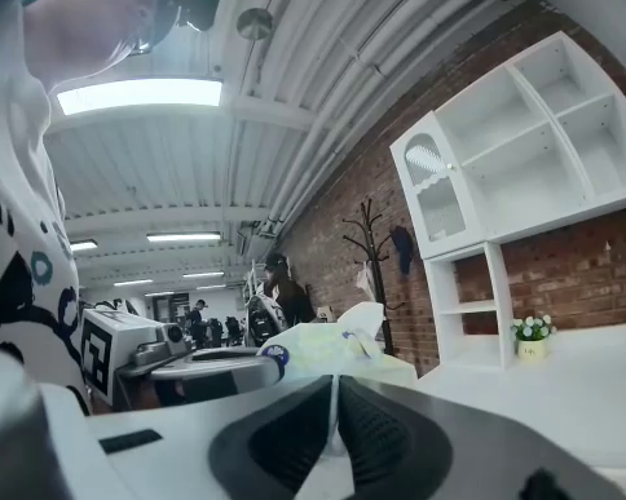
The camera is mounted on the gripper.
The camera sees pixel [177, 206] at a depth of 2.938m.
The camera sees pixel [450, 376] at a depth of 0.562m.
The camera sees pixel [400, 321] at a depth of 1.309m.
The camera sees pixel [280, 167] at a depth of 2.580m.
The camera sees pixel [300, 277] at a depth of 3.097m.
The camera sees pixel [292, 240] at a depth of 3.375m.
